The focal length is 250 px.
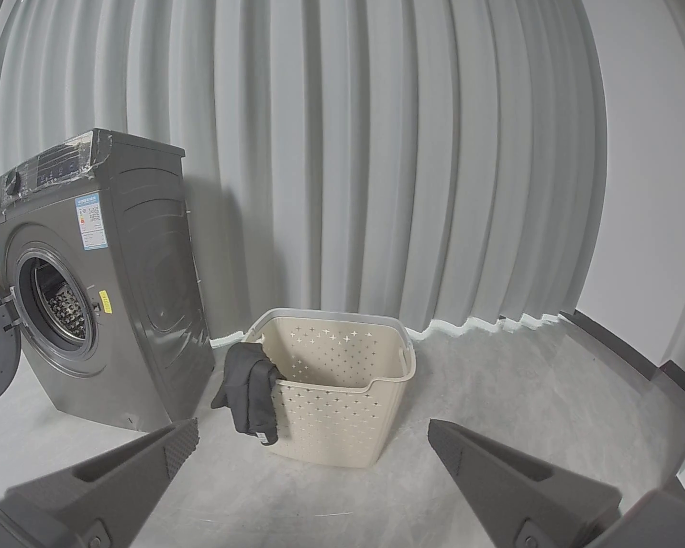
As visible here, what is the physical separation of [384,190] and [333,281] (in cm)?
44.1

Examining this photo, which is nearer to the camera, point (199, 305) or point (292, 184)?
point (199, 305)

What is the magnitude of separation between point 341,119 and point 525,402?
1.279 metres

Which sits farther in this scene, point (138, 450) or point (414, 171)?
point (414, 171)

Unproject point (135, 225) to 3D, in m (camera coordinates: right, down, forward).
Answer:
(-0.459, -0.120, 0.442)

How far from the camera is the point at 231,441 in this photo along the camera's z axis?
590mm

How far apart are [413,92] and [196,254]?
109.0 cm

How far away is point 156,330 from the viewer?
50.5 cm

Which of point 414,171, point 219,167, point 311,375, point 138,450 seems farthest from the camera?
point 414,171

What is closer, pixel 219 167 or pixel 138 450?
pixel 138 450

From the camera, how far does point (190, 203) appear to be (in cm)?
83.8

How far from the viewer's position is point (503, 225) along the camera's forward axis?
3.580 ft

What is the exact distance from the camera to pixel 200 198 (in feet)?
2.841

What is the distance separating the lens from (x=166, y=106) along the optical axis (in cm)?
75.2

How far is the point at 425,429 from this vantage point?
695 millimetres

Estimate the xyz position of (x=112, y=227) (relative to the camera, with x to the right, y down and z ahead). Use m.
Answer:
(-0.450, -0.104, 0.365)

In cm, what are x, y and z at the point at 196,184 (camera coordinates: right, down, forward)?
(-55.3, -36.2, 84.1)

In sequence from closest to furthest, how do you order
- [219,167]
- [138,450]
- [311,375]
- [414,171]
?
[138,450]
[311,375]
[219,167]
[414,171]

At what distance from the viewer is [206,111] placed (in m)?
0.790

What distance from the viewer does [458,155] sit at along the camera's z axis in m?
0.986

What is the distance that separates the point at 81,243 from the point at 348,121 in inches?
35.68

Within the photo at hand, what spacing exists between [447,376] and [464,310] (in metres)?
0.423

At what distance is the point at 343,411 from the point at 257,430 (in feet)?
0.628
